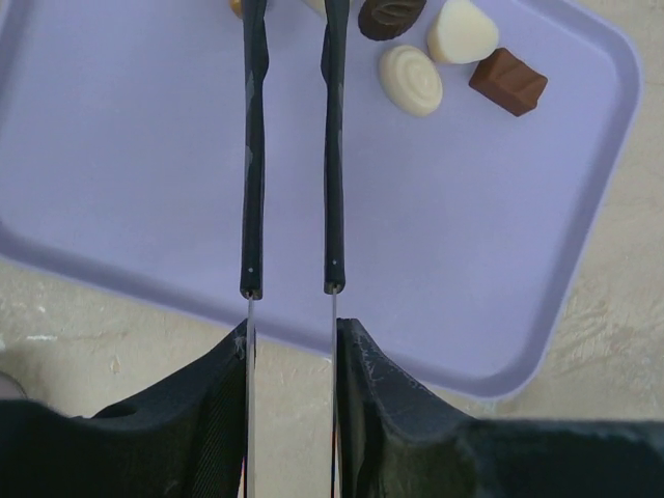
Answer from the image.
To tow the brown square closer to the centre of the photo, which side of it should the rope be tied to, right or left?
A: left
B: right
A
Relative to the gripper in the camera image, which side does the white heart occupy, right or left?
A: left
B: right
B
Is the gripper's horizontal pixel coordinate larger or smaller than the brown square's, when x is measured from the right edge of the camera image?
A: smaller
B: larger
B
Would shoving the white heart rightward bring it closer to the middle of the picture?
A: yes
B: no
B
